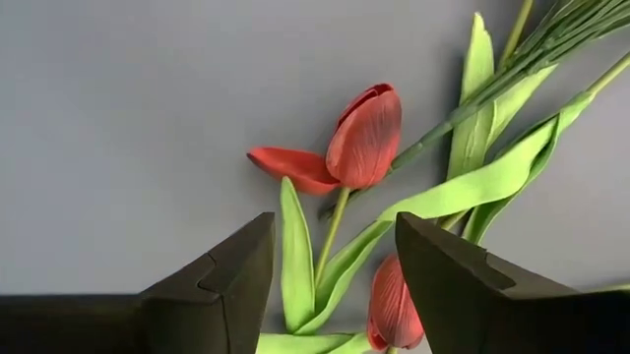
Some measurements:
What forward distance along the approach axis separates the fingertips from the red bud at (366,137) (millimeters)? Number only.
39
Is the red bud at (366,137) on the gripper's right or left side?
right
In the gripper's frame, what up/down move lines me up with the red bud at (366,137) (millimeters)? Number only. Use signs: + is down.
-22
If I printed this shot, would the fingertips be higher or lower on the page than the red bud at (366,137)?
lower
